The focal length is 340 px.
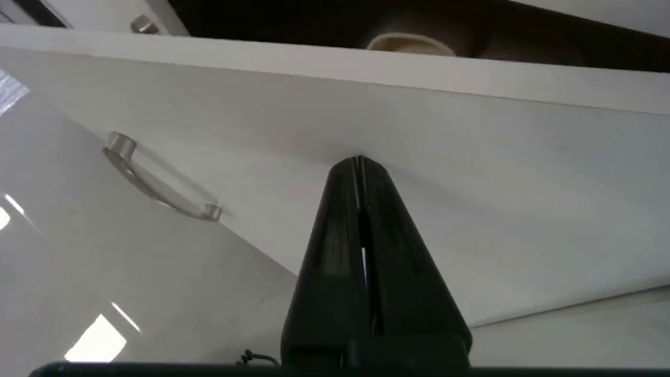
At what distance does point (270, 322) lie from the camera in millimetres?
905

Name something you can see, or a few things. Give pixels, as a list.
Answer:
- handle [121,146]

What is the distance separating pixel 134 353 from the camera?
95.6cm
